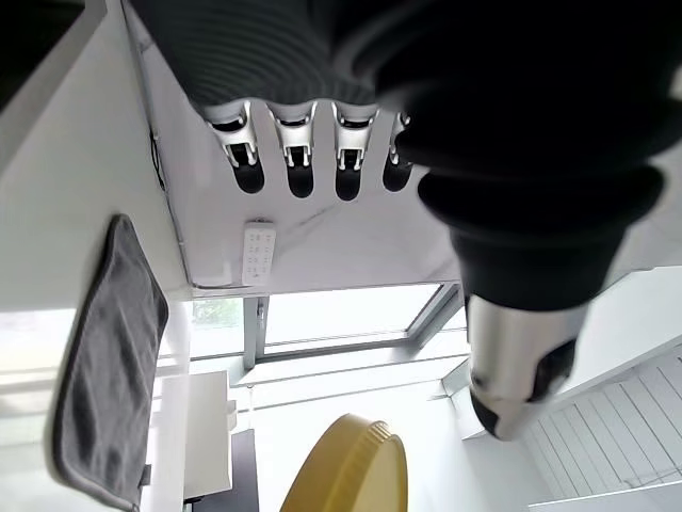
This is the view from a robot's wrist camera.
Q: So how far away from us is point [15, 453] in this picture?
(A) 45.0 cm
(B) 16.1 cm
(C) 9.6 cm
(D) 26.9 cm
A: (B)
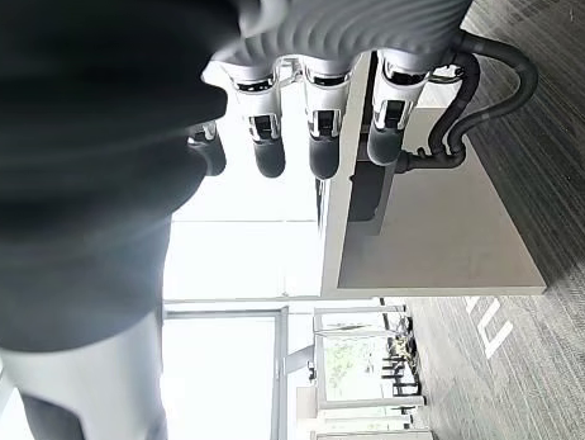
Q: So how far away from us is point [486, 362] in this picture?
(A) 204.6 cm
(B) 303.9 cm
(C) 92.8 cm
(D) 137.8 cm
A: (D)
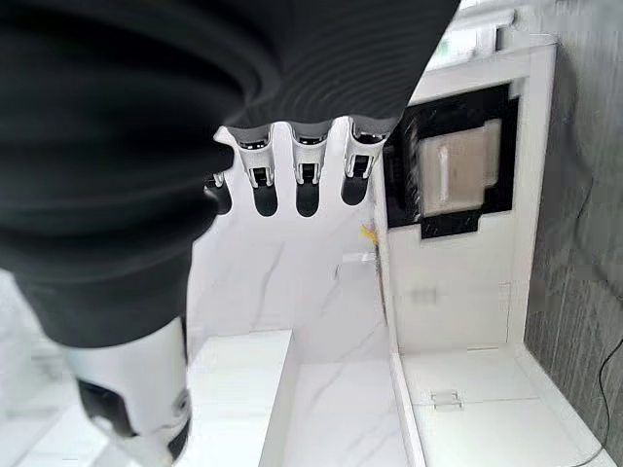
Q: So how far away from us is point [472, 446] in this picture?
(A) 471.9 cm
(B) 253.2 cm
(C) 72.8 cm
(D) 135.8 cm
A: (D)
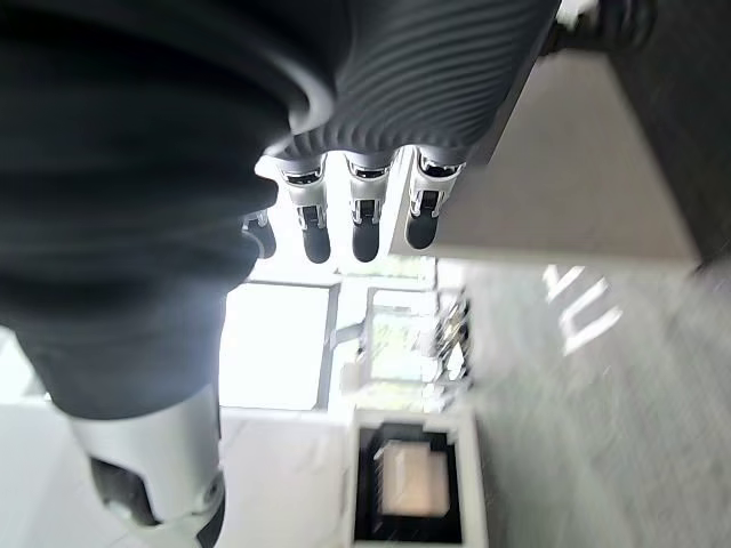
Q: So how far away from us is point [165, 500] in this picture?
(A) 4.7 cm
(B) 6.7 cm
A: (B)
